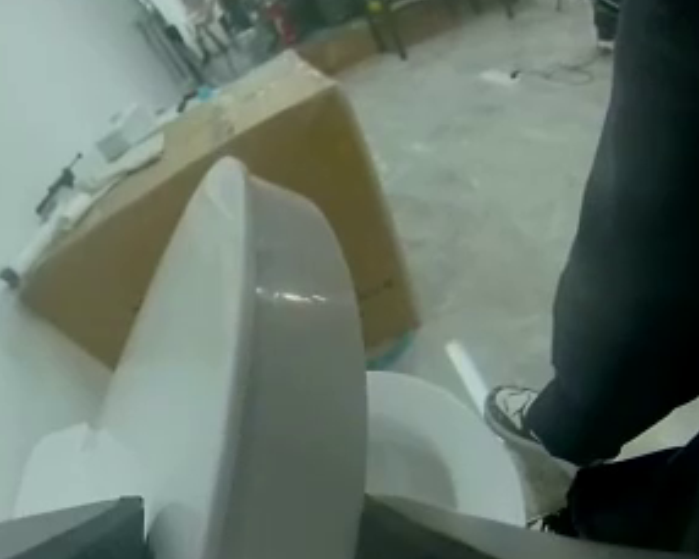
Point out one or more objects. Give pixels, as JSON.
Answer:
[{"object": "white seat", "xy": [438, 435]}]

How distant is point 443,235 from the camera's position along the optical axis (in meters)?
1.240

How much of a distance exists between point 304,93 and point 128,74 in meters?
2.126

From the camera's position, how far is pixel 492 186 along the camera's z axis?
134.0cm

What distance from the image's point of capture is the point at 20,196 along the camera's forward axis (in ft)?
2.442

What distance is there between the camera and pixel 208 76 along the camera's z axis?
3279 mm

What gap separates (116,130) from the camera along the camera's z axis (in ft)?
3.546

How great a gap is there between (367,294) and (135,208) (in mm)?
547

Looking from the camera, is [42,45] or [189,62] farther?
[189,62]

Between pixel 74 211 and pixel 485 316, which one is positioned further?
pixel 485 316

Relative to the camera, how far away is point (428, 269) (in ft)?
3.807

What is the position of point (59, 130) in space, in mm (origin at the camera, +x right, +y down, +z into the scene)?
(-999, -579, 1033)

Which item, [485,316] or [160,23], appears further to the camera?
[160,23]

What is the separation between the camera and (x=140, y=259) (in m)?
0.669

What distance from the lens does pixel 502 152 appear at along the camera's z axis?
1470 mm

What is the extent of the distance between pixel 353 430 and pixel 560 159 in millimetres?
1556

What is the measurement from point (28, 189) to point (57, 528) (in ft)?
3.790

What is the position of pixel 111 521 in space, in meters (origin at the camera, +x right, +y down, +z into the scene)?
(-0.048, 0.053, 0.058)
